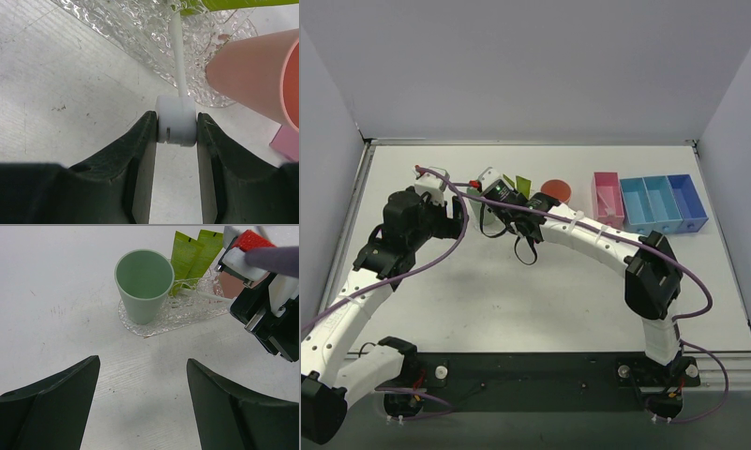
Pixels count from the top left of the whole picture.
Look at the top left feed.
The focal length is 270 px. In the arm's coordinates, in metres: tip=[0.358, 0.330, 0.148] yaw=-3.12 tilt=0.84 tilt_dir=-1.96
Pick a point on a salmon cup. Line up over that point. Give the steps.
Salmon cup: pixel (294, 80)
Spot straight below the gripper: (175, 117)
Gap right in the picture ≈ 0.158 m
Gap up in the picture ≈ 0.009 m
Picture right, in the arm's axes = (cos(yaw), sin(yaw)) = (cos(-3.12), sin(-3.12)) = (-1.000, -0.022)
Picture up, in the arm's axes = (-sin(yaw), cos(yaw)) = (0.022, -1.000)
Move = gap right × picture right + gap up × picture up = 0.158 × (-1.000, -0.022) + 0.009 × (0.022, -1.000) = (-0.158, -0.012) m
Target = tip + move = (0.358, 0.330) + (-0.158, -0.012) = (0.200, 0.318) m
Distance to move = √((-0.158)² + (-0.012)²) = 0.158 m
Already lined up (within 0.02 m)? 0.158 ≥ 0.02, so no
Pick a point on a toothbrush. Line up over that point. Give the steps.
Toothbrush: pixel (178, 57)
Spot straight below the gripper: (175, 117)
Gap right in the picture ≈ 0.017 m
Gap up in the picture ≈ 0.033 m
Picture right, in the arm's axes = (cos(yaw), sin(yaw)) = (cos(-3.12), sin(-3.12)) = (-1.000, -0.022)
Picture up, in the arm's axes = (-sin(yaw), cos(yaw)) = (0.022, -1.000)
Move = gap right × picture right + gap up × picture up = 0.017 × (-1.000, -0.022) + 0.033 × (0.022, -1.000) = (-0.016, -0.033) m
Target = tip + move = (0.358, 0.330) + (-0.016, -0.033) = (0.342, 0.297) m
Distance to move = √((-0.016)² + (-0.033)²) = 0.037 m
Already lined up (within 0.02 m)? 0.037 ≥ 0.02, so no
